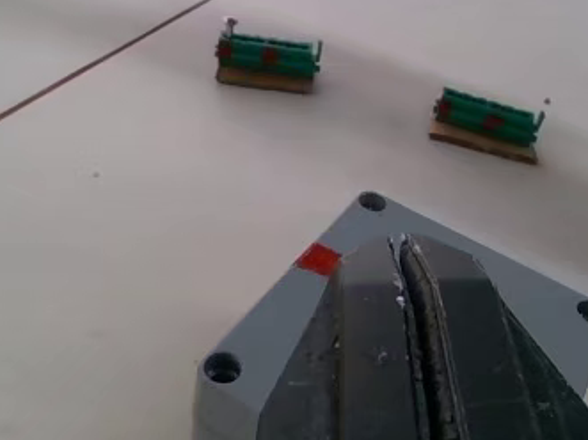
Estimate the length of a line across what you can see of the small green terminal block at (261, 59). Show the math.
Physical size ≈ 4.8 cm
Edges: (216, 47), (316, 74)
Apparent size = √((316 − 216)² + (74 − 47)²) = 104 px
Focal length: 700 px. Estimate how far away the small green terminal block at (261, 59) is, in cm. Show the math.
Distance from the camera = focal length × physical size ÷ apparent size = 700 × 4.8 ÷ 104 = 32.3 cm
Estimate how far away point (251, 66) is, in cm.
33.0
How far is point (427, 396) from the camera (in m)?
0.066
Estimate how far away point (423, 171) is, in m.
0.303
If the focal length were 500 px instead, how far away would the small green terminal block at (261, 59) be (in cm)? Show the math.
Distance from the camera = focal length × physical size ÷ apparent size = 500 × 4.8 ÷ 104 = 23.1 cm
